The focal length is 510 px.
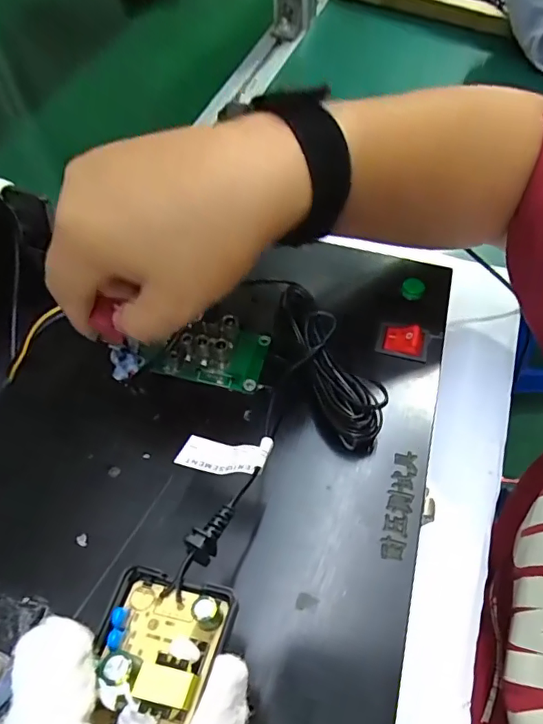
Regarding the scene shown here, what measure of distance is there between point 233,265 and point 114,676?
0.514 ft

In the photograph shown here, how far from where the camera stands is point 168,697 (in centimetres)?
13.9

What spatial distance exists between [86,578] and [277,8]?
0.681m

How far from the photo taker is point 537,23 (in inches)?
23.95

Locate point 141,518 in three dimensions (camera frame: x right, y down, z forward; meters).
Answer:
(-0.061, 0.077, 0.246)

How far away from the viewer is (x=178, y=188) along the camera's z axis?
0.216 meters

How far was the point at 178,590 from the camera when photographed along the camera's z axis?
0.561 feet

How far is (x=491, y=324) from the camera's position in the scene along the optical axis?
38.6 cm

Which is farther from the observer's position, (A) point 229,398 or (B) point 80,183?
(A) point 229,398

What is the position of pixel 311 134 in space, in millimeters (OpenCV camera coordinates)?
(19, -86, 223)

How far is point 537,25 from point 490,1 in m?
0.158

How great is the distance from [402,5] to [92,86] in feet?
1.377

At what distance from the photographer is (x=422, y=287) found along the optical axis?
32.3cm

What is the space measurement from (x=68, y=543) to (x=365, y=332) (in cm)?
23.7

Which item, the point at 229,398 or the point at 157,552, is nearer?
the point at 157,552

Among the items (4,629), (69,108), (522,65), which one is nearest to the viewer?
(4,629)

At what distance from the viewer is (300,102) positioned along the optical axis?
8.65 inches

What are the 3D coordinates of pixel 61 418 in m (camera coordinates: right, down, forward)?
(-0.107, 0.034, 0.286)

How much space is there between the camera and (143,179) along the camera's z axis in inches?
8.58

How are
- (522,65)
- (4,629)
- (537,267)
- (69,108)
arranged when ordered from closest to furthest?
(4,629)
(537,267)
(522,65)
(69,108)

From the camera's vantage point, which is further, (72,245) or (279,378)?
(279,378)

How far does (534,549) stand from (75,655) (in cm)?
22.8

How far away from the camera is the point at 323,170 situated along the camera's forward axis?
0.746ft
